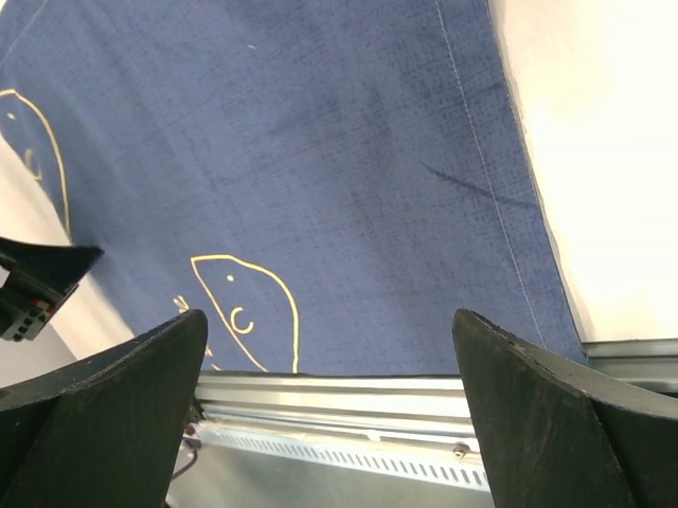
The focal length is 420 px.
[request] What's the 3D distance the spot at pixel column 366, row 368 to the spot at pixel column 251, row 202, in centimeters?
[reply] approx 17.4cm
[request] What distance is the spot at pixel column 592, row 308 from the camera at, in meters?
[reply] The spot at pixel column 592, row 308 sits about 0.246m away.
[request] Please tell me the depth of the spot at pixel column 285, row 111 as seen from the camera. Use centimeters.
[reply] Close to 27.6cm.
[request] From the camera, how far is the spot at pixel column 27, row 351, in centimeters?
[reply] Somewhere near 77.5cm.
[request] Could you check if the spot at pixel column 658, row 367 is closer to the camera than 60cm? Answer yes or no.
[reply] Yes.
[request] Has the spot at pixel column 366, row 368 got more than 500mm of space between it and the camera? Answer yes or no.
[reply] No.
